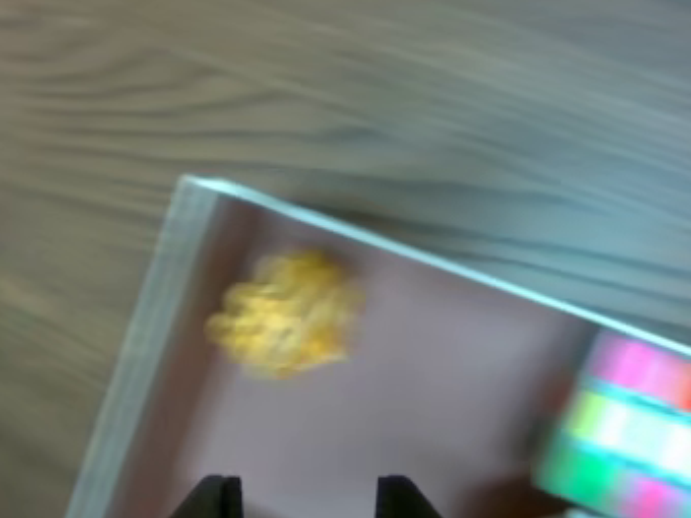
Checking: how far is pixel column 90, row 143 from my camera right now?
29.3 centimeters.
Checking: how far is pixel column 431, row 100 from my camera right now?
27.2 centimeters.
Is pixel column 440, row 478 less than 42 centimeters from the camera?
Yep.
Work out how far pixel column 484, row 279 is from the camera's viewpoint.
26.7 centimeters.
